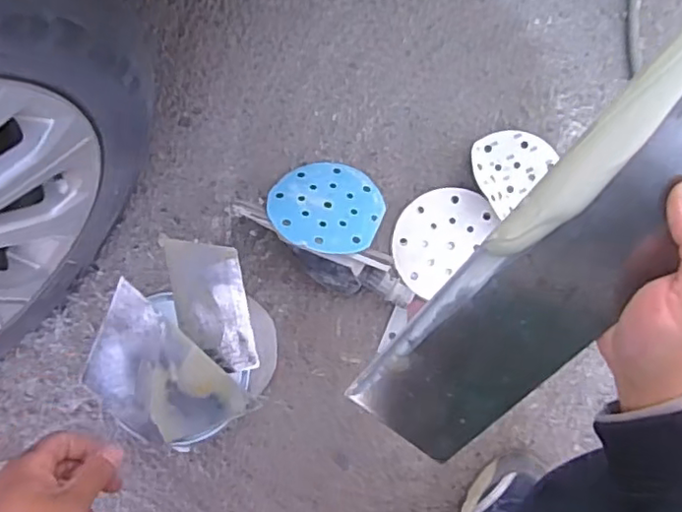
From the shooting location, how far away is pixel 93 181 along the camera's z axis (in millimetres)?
655

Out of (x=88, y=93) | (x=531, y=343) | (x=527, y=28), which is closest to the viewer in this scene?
(x=531, y=343)

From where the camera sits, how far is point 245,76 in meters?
0.799

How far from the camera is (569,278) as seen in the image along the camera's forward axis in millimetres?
342

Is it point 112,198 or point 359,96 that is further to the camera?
point 359,96

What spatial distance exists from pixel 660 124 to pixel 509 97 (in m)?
0.516

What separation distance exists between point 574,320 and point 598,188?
8.5 cm

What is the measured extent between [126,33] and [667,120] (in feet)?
1.367

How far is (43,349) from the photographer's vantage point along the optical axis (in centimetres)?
81.8

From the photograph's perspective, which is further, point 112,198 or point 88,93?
point 112,198

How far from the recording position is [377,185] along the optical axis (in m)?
0.783

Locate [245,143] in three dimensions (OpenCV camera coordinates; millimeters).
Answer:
(-122, -145, 802)

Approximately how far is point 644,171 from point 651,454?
15.4 cm

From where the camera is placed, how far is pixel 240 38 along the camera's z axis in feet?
2.632

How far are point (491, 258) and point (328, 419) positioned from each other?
1.617ft

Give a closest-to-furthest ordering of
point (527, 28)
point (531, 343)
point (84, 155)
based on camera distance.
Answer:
1. point (531, 343)
2. point (84, 155)
3. point (527, 28)

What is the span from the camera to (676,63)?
0.270 metres

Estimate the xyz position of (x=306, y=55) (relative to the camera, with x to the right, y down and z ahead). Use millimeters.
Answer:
(-44, -258, 798)

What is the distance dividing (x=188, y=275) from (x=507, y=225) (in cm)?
39.3

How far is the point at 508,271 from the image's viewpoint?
1.155 feet

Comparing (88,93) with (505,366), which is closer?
(505,366)

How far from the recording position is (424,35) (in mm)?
784

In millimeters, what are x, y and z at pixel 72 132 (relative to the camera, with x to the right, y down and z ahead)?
(-238, -110, 566)
